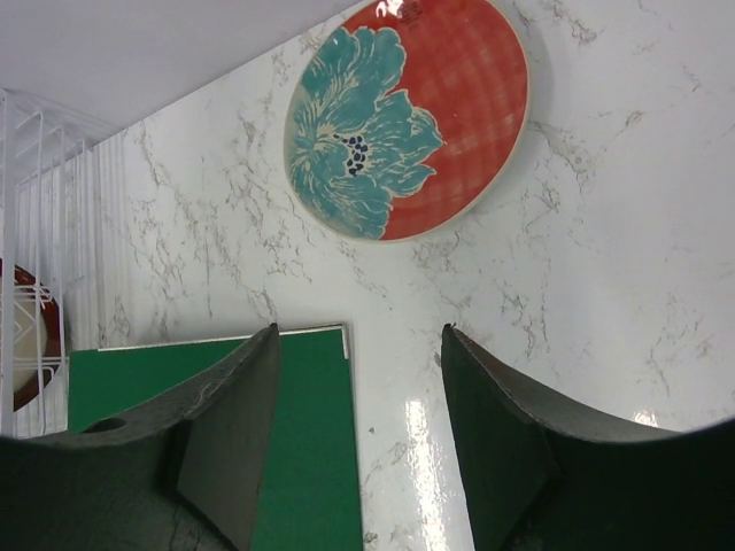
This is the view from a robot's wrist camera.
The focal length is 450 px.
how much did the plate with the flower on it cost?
can't tell from a photo
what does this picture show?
a red plate with a teal flower and a flat green item on a white marbled surface, with a white wire rack at the left and black gripper fingers in front.
How far left or right of the fingertips is the red plate at pixel (402,115) in cm?
Right by 3.5 centimeters
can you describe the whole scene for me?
a white surface with grey marbling holds a red plate decorated with a big teal flower, and a flat green rectangular item lies nearer the camera. on the left there's a white wire rack with something round and brown-rimmed behind its wires. two black gripper fingers reach in from the bottom.
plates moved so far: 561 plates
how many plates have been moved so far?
561 plates have been moved so far.
How far must I translate sideways so my jaws align with the green binder at pixel (311,460) in cm?
Left by 4.2 centimeters
How far does the hand need to go straight ahead to be even with the red plate at pixel (402,115) in cm?
Approximately 26.5 centimeters
